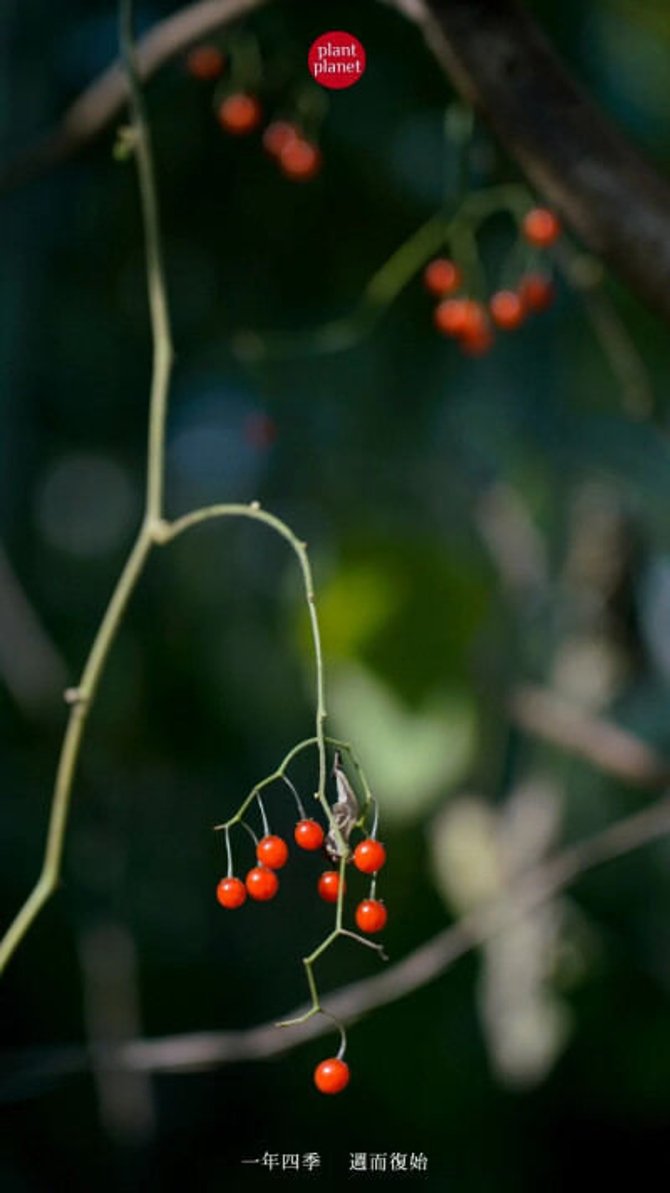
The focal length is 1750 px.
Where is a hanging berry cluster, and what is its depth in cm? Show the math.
Position in the image: (327, 880)
Endpoints: (307, 743), (334, 1091)
Apparent size = sqrt((334 - 307)**2 + (1091 - 743)**2) = 349 px
Actual size ~ 8.6 cm
Distance from the camera = focal length * actual size / apparent size = 1750 * 8.6 / 349 = 43.1 cm
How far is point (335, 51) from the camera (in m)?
0.557
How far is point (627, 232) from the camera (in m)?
0.450
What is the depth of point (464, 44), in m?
0.459
